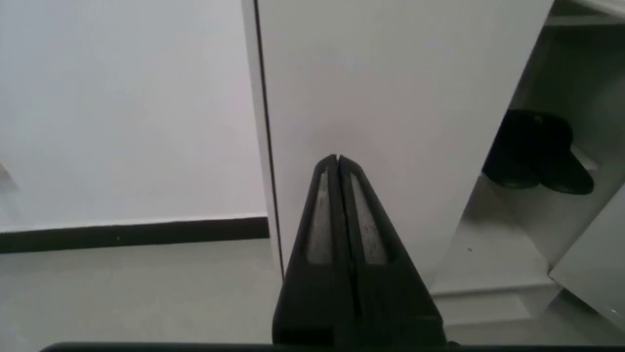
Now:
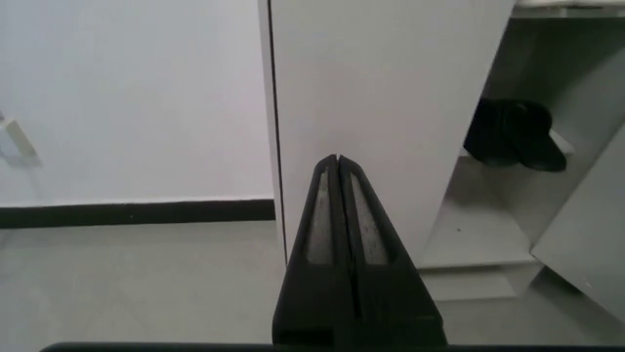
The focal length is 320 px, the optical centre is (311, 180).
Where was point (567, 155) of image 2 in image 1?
[593, 175]
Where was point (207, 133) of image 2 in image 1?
[196, 151]
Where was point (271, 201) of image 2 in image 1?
[265, 218]
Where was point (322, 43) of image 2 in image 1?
[321, 64]
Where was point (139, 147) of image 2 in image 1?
[123, 166]
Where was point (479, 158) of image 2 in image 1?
[496, 180]
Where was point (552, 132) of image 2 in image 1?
[573, 148]
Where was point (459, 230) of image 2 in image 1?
[470, 251]
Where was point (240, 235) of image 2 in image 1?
[235, 256]
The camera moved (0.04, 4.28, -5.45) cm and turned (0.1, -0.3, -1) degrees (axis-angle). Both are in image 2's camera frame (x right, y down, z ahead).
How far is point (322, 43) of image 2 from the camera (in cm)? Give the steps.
Match in image 1: (321, 64)
Lens distortion: small
Without the rotation = (321, 64) rotated by (-0.1, 0.3, 1) degrees = (325, 65)
Parallax in y = 65 - 43 = 22 px
Pixels from centre = 65 - 180 = -115 px
Depth = (focal length * move down - pixels from centre * move ahead) / parallax = (320 * 4.28 - (-115) * (-5.45)) / 22 = (1369.6 - 626.75) / 22 = 742.85 / 22 = 33.8 cm
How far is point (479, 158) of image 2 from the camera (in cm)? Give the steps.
Match in image 1: (496, 180)
Lens distortion: small
Without the rotation = (496, 180) rotated by (-0.1, 0.3, 1) degrees = (498, 184)
Parallax in y = 184 - 158 = 26 px
Pixels from centre = 184 - 180 = 4 px
Depth = (focal length * move down - pixels from centre * move ahead) / parallax = (320 * 4.28 - 4 * (-5.45)) / 26 = (1369.6 - (-21.8)) / 26 = 1391.4 / 26 = 53.5 cm
